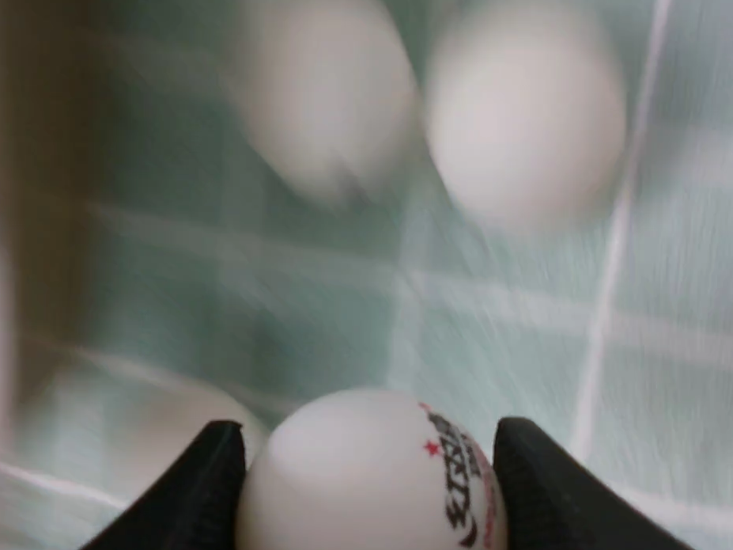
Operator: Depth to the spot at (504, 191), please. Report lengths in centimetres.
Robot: I'd estimate 18.9 centimeters.
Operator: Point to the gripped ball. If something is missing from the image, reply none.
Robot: (360, 481)
